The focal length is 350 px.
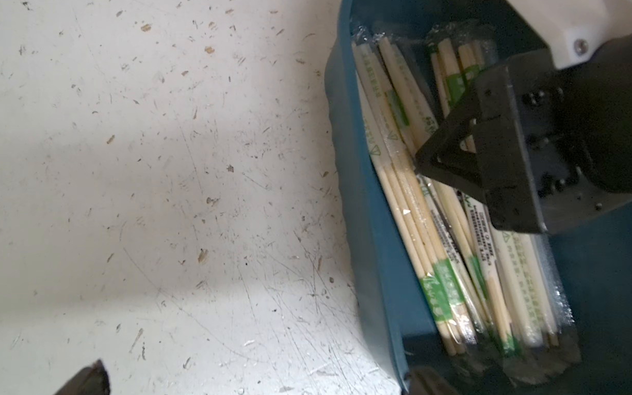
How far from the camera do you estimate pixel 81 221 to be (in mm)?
189

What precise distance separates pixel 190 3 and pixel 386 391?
276mm

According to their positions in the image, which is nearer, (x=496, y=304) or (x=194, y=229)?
(x=194, y=229)

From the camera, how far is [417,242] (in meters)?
0.24

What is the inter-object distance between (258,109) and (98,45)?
0.374 ft

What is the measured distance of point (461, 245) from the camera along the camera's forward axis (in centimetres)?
25.3

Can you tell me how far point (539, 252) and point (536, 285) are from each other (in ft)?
0.07

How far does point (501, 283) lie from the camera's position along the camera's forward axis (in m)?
0.26

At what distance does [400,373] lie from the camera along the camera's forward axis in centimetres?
16.6

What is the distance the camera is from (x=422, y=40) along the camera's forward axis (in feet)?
0.89

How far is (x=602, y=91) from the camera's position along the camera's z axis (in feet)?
0.48

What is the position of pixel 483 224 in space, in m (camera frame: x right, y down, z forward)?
(0.111, 0.017, 0.258)

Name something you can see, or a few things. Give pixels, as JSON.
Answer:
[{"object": "box", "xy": [370, 289]}]

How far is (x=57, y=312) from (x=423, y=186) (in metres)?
0.24

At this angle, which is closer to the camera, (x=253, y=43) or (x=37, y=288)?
(x=37, y=288)

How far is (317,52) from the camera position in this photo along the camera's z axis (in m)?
0.25

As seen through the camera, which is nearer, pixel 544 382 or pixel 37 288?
pixel 37 288

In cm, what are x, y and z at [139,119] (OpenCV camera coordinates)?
(-11.6, -4.8, 20.8)
